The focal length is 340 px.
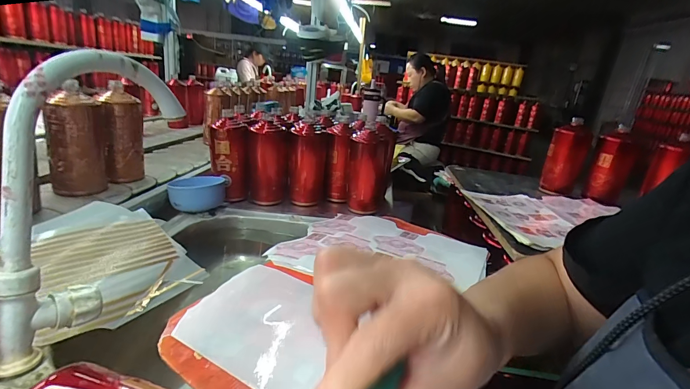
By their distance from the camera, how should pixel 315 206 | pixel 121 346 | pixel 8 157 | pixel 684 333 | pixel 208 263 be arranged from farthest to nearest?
pixel 315 206 → pixel 208 263 → pixel 121 346 → pixel 8 157 → pixel 684 333

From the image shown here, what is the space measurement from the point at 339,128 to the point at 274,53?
208.1cm

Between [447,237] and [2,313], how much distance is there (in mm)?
610

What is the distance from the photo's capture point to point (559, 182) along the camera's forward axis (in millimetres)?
853

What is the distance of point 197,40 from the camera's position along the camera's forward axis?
2432 millimetres

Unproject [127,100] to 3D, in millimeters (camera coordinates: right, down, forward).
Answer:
(-402, -173, 636)

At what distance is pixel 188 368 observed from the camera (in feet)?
1.07

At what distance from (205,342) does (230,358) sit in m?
0.04

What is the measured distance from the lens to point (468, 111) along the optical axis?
2352 mm

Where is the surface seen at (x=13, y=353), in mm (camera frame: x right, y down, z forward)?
(-293, 140, 304)

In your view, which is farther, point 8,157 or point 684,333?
point 8,157

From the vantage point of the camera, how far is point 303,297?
440mm

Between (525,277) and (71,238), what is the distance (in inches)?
21.61

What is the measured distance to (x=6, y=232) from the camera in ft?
0.94

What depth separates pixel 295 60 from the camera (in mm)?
2763

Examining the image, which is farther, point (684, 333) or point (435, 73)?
point (435, 73)

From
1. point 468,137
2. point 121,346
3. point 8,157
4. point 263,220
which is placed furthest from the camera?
point 468,137

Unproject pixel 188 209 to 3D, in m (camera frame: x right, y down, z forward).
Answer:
(-0.299, 0.028, 0.659)

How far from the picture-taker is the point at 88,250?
0.46 meters

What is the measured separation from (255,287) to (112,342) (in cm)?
16.9

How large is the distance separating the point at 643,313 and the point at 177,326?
39.6cm

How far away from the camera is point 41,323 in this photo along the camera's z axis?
318 mm
